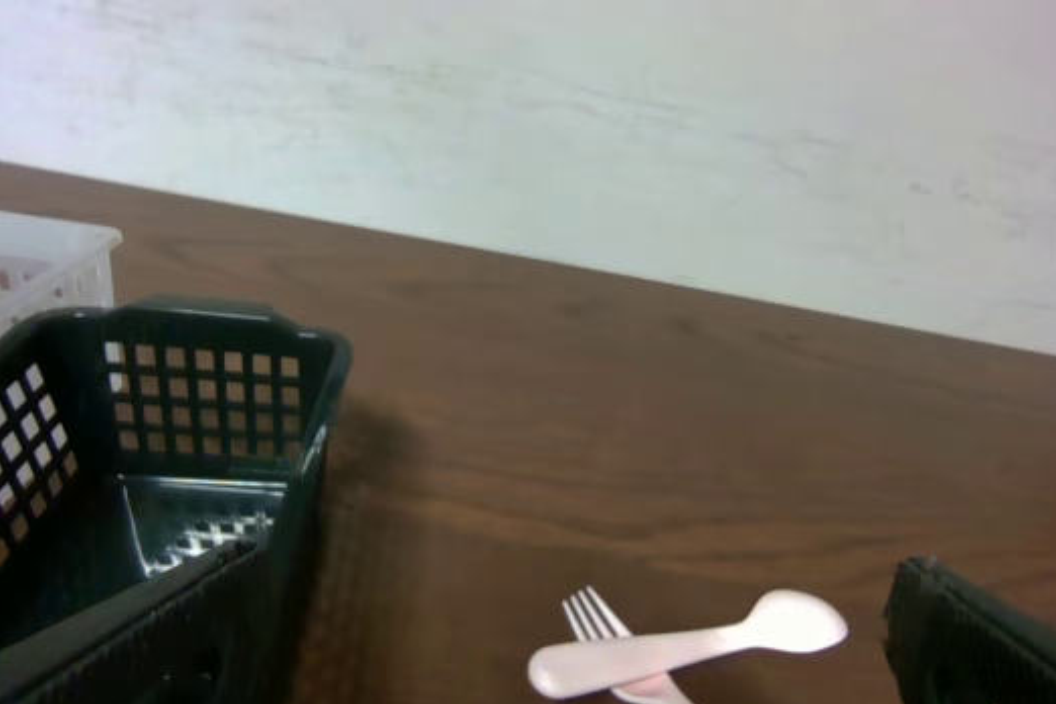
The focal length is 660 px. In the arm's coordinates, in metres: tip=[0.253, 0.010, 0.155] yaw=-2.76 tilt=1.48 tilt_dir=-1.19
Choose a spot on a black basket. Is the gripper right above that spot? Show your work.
Black basket: pixel (136, 466)
Going straight down, the gripper lands: below the image
Offset right in the image ≈ -0.197 m
Offset up in the image ≈ 0.178 m
Image right, in the arm's axes = (cos(yaw), sin(yaw)) = (cos(-2.76), sin(-2.76)) = (-0.928, -0.372)
Image up, in the arm's axes = (-sin(yaw), cos(yaw)) = (0.372, -0.928)
Move = offset right × image right + offset up × image up = -0.197 × (-0.928, -0.372) + 0.178 × (0.372, -0.928) = (0.249, -0.092) m
Goal = tip + move = (0.253, 0.010) + (0.249, -0.092) = (0.502, -0.082) m
Distance to move = √(0.249² + (-0.092)²) = 0.265 m
Lined up (within 0.02 m)? 0.265 ≥ 0.02, so no
